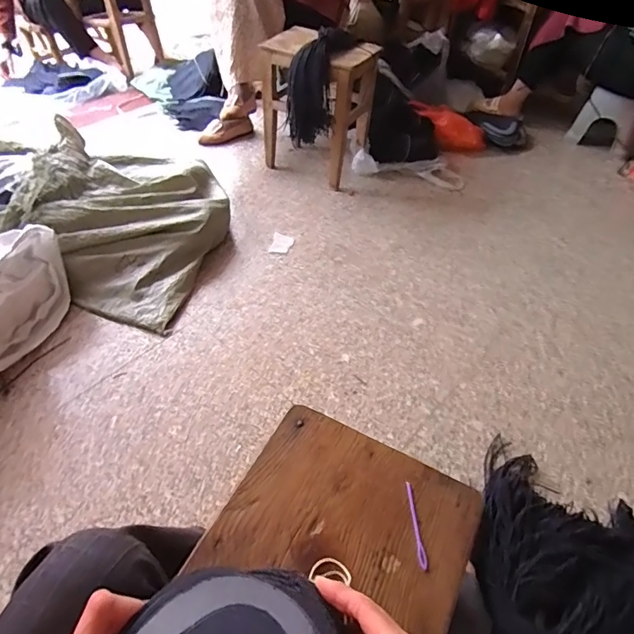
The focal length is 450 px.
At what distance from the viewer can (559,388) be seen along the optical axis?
3.544ft

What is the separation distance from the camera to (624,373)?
110.9 cm

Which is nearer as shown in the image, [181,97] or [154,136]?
[154,136]

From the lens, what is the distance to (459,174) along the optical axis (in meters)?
1.67

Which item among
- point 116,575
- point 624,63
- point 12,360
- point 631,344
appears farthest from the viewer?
point 624,63

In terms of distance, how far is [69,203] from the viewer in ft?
4.09

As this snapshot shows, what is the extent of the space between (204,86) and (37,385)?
158.2 cm

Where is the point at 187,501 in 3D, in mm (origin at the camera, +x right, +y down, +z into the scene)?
(-252, 358, 881)

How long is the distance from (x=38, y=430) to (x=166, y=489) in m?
0.32

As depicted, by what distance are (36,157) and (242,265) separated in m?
0.65

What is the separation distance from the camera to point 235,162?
1.76 meters

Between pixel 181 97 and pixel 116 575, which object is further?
pixel 181 97

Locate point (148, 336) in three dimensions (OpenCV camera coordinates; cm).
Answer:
(-42.5, 4.9, 114.6)

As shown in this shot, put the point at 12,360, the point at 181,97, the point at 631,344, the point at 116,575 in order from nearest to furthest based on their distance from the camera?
the point at 116,575 < the point at 12,360 < the point at 631,344 < the point at 181,97

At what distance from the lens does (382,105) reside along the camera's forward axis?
1690mm

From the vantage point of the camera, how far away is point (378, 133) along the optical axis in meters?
1.66

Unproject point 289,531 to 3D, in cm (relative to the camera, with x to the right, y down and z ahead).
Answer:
(-2.7, 21.0, 44.5)

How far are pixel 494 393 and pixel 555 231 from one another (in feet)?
2.21

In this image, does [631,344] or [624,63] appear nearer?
[631,344]

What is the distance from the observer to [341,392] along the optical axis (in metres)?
1.06

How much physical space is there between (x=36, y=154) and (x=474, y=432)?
1391 millimetres

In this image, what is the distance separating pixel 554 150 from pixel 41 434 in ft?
6.59

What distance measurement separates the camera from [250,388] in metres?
1.06
